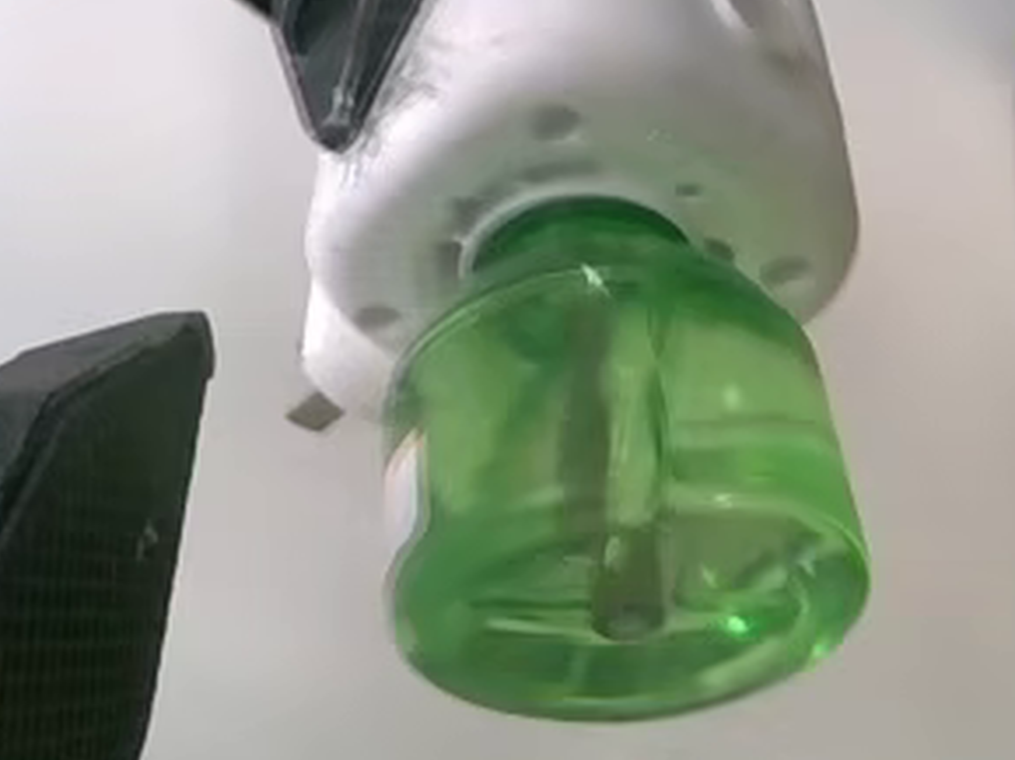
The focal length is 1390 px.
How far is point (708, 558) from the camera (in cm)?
11.1
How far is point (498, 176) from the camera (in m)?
0.125
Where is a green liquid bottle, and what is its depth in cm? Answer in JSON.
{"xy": [635, 502], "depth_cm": 10.6}
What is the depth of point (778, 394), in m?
0.114
